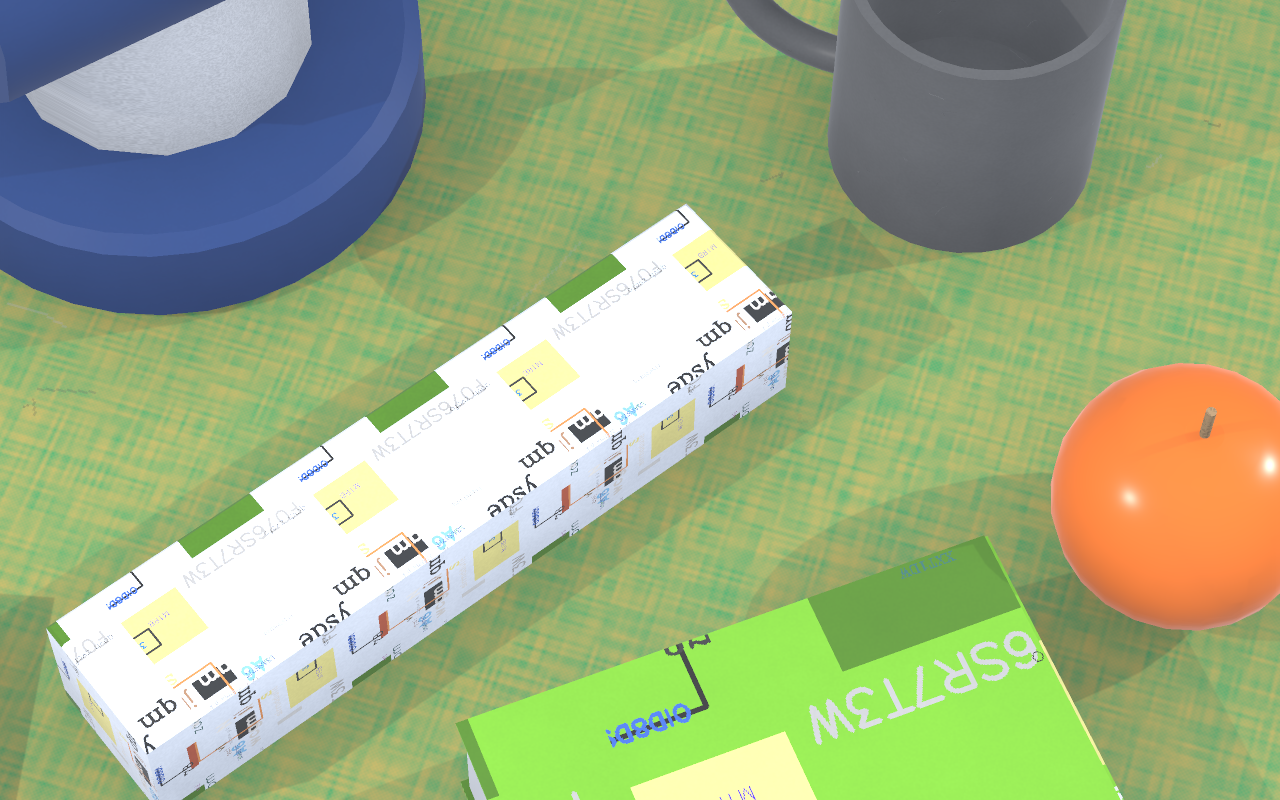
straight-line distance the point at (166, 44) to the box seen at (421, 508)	5.1 inches
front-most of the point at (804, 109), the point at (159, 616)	The point at (159, 616)
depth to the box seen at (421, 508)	31.3 inches
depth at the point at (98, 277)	33.4 inches
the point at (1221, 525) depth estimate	30.6 inches
